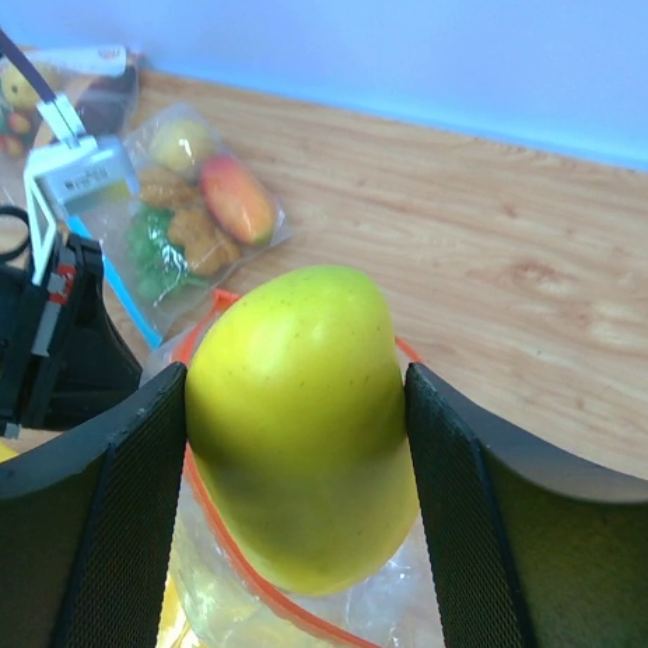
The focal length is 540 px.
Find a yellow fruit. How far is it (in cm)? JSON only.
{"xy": [296, 396], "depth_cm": 11.6}
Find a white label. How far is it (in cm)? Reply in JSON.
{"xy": [105, 60], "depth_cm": 65.0}
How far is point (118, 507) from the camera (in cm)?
8.9
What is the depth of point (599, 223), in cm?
50.4
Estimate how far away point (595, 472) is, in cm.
7.9
